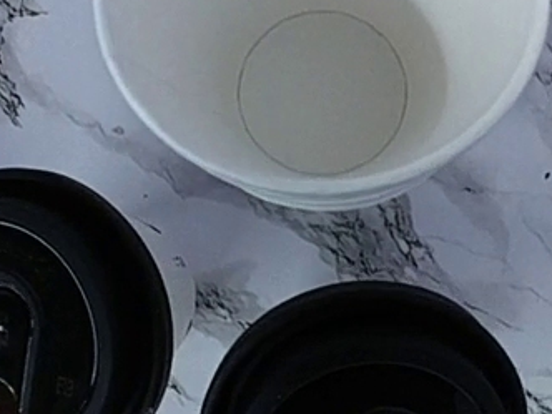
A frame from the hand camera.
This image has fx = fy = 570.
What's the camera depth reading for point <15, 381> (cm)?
14.0 centimeters
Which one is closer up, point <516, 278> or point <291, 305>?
point <291, 305>
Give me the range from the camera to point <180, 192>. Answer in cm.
26.1 centimeters
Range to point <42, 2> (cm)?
26.9 centimeters
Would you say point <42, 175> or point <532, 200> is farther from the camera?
point <532, 200>
